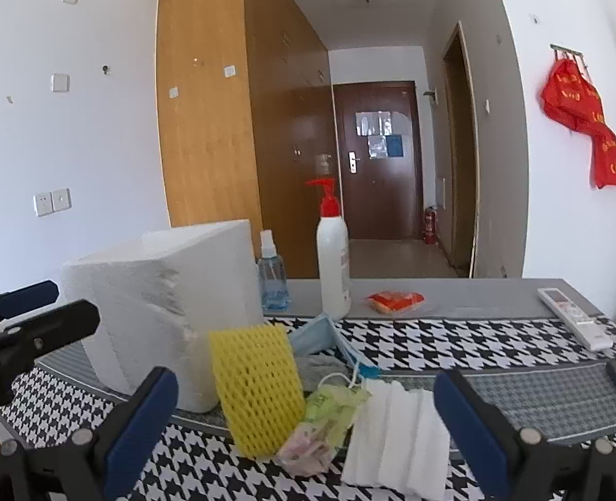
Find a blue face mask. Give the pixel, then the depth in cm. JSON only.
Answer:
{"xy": [325, 339], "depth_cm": 36.5}

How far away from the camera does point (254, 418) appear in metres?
0.217

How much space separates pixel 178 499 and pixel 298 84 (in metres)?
2.512

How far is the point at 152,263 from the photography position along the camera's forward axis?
227mm

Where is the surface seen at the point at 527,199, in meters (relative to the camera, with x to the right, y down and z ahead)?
(0.961, -0.249, 1.098)

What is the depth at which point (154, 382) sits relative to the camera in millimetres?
86

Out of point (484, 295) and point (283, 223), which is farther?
point (283, 223)

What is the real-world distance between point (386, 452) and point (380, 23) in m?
3.582

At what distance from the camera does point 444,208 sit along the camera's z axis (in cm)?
301.3

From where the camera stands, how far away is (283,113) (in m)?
1.847

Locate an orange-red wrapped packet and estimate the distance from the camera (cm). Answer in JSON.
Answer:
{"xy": [396, 302], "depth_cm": 43.0}

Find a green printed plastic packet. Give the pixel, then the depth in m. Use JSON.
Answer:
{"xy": [325, 422], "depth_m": 0.204}

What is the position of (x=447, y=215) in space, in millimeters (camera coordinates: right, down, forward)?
(1407, -375, 2901)

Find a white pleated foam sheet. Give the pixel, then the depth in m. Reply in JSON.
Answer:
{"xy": [398, 443], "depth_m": 0.203}

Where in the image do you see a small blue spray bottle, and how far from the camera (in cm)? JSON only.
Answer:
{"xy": [272, 276], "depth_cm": 48.3}

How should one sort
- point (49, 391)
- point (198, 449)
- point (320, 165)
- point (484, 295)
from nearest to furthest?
point (198, 449)
point (49, 391)
point (484, 295)
point (320, 165)

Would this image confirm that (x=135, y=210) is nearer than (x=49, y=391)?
No

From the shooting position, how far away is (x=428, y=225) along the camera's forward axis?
11.594ft

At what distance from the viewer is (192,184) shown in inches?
62.21

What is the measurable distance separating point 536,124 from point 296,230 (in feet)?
5.231

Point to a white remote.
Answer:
(575, 316)

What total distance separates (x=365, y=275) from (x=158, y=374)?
267.8cm

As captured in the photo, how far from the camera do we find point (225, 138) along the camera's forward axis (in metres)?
1.466
